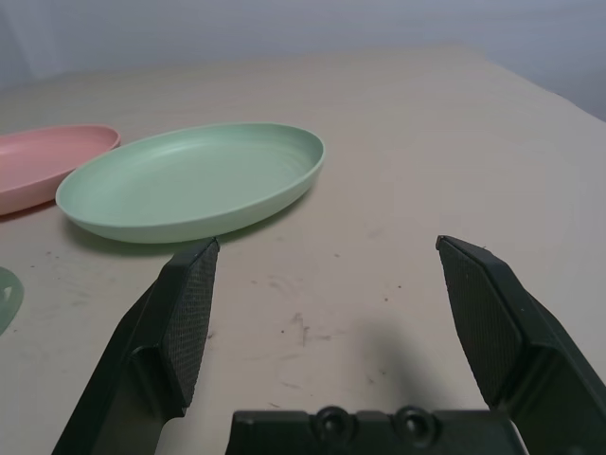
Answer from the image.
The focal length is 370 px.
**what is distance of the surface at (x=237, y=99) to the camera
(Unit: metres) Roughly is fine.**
about 0.50 m

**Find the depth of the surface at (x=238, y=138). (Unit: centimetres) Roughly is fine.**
about 33 cm

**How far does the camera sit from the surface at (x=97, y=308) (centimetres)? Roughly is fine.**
about 18 cm

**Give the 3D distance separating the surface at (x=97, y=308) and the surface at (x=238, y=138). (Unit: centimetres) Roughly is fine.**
about 20 cm

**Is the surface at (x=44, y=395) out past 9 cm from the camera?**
yep

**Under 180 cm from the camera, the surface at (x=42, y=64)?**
yep

